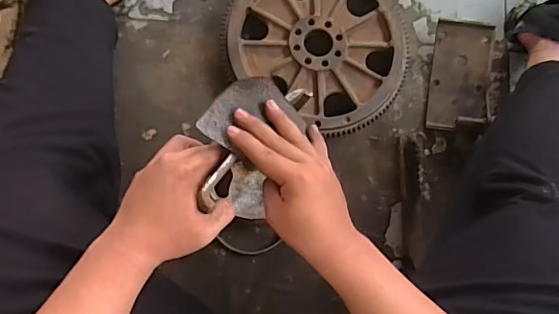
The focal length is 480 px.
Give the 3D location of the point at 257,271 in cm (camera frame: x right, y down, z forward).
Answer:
(-3.4, 19.0, 79.0)

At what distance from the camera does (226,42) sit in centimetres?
81.0

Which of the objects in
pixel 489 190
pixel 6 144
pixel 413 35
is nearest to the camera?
pixel 6 144

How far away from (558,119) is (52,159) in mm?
691

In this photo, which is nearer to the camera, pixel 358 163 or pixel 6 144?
pixel 6 144

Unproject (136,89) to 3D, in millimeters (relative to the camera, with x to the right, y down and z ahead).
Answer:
(-231, -109, 837)

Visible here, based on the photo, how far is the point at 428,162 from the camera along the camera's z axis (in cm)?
83.3

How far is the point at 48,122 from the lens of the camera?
0.606m

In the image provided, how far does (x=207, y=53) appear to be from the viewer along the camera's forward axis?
85.1cm

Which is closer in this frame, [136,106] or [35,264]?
[35,264]

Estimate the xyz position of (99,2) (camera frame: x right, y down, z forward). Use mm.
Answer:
(-254, -222, 745)

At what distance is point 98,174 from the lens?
0.640m

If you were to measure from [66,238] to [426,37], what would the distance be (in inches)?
26.31

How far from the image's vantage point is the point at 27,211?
51.2 centimetres

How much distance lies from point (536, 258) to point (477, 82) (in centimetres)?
38.6

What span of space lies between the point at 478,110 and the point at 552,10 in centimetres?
20.3

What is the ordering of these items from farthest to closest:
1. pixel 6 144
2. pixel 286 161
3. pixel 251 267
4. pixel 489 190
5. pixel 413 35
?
pixel 413 35
pixel 251 267
pixel 489 190
pixel 6 144
pixel 286 161

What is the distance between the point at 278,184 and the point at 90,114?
33.5cm

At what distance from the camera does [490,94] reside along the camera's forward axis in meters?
0.862

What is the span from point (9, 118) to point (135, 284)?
0.885ft

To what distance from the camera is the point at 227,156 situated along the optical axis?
485 mm

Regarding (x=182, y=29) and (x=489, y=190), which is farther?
(x=182, y=29)

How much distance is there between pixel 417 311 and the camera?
0.427 meters
